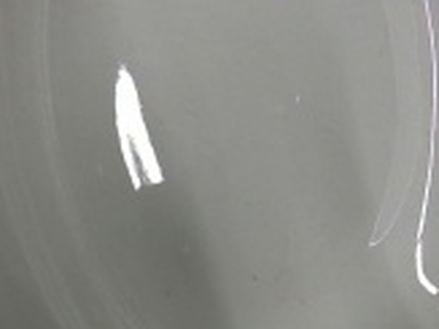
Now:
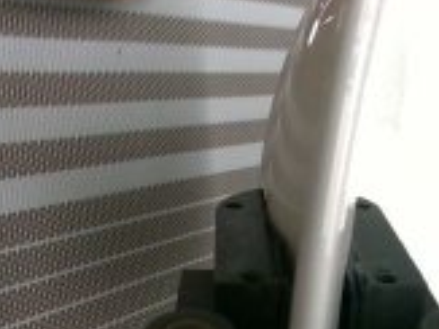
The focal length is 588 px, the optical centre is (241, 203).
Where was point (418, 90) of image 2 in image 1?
out of view
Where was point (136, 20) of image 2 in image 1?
out of view
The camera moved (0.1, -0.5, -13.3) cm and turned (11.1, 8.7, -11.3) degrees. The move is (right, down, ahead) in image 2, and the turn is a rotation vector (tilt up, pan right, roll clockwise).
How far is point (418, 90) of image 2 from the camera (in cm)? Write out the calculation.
Same point in image 1: out of view, so can't triangulate
Estimated depth ~ 16.4 cm
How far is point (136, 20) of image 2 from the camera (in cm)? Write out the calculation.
Same point in image 1: out of view, so can't triangulate
Estimated depth ~ 22.4 cm
